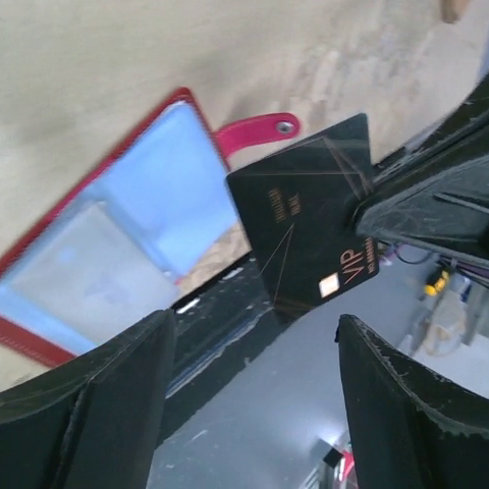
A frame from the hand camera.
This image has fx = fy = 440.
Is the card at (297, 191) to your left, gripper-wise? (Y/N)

N

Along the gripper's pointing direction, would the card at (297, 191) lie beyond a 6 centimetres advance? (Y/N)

N

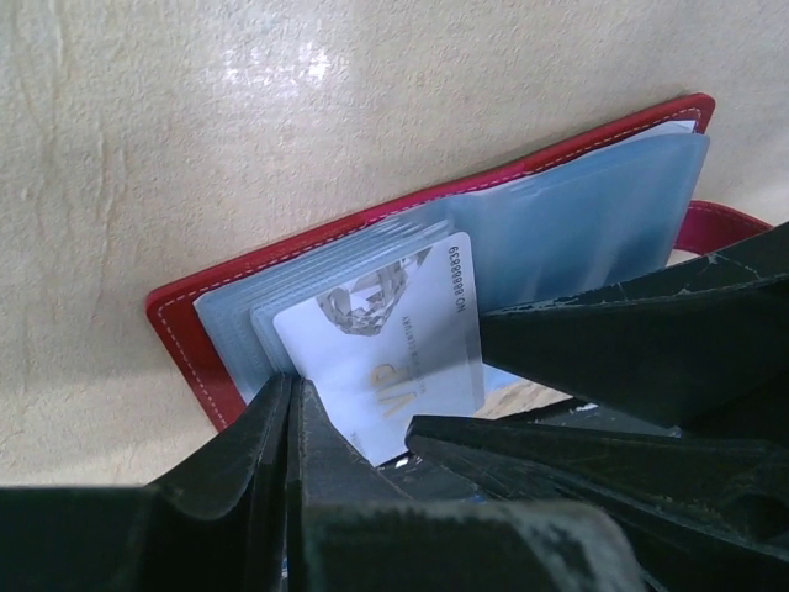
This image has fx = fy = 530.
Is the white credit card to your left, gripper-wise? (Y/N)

N

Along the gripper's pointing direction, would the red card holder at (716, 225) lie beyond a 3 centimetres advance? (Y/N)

Y

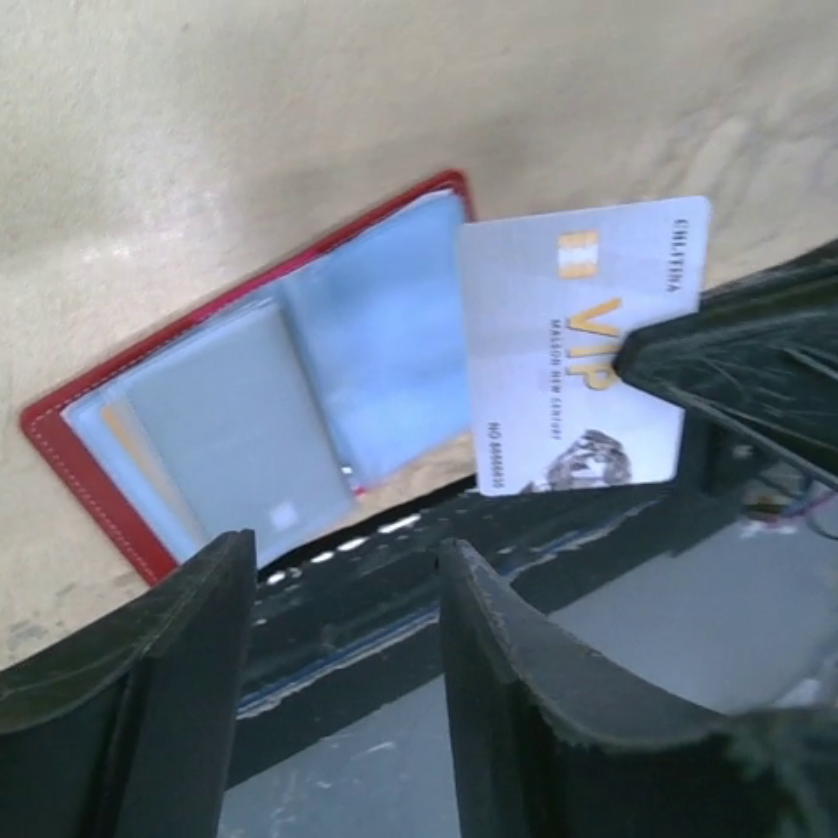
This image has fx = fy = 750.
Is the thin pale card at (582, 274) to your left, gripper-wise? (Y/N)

N

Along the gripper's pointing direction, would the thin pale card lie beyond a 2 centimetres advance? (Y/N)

Y

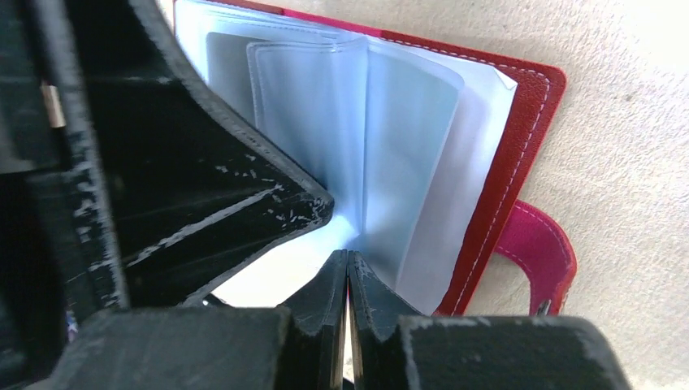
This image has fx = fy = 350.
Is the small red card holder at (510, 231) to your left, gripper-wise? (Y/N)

N

